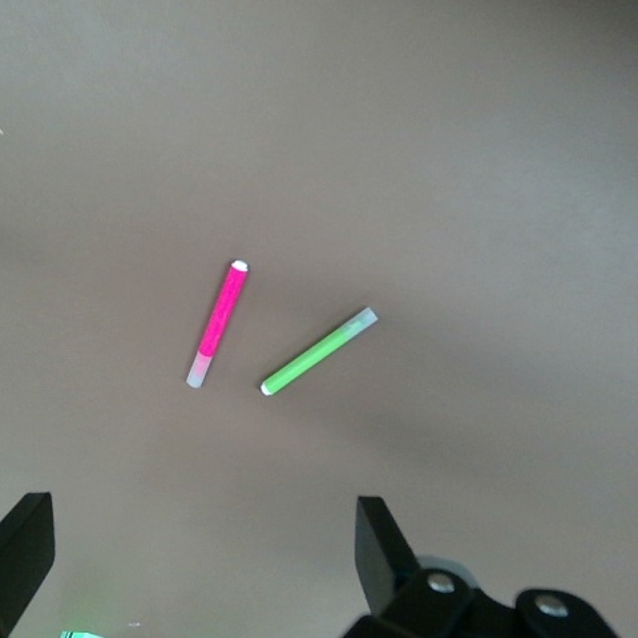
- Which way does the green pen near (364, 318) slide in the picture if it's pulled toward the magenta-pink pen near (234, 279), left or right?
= left
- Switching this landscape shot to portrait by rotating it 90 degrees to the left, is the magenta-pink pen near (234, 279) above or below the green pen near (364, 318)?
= below
